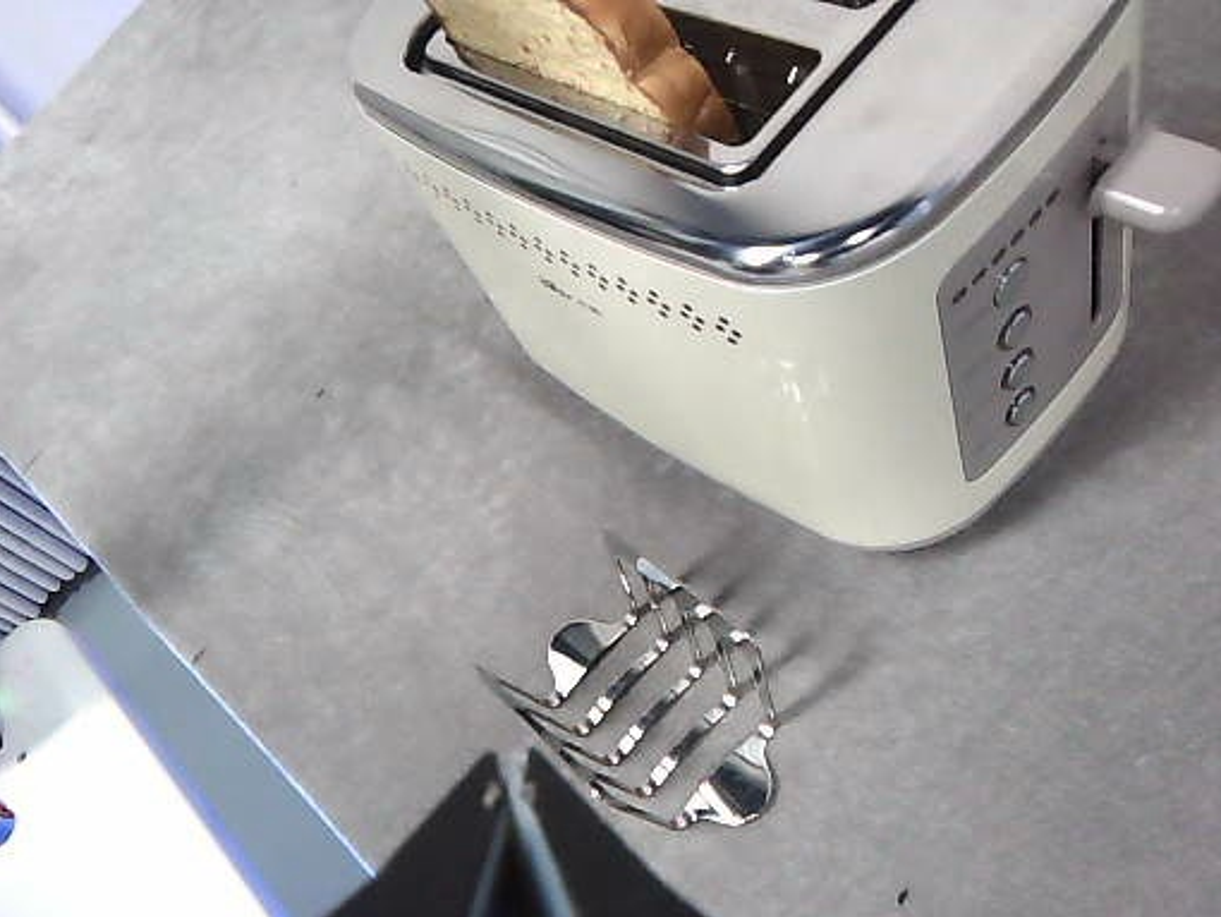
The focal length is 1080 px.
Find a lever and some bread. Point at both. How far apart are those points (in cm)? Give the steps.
Lever: at (1167, 180), depth ≈ 28.5 cm
Bread: at (614, 49), depth ≈ 30.9 cm
Difference in the image plane ≈ 15.1 cm
Depth difference = 30.9 − 28.5 = 2.4 cm
Total distance = √(difference in the image plane² + depth difference²) = √(15.1² + 2.4²) = 15.3 cm
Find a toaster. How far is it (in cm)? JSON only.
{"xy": [853, 310], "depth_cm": 28.3}
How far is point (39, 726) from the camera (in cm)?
57.1
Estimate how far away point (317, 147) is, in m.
0.69
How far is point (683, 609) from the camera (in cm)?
44.1
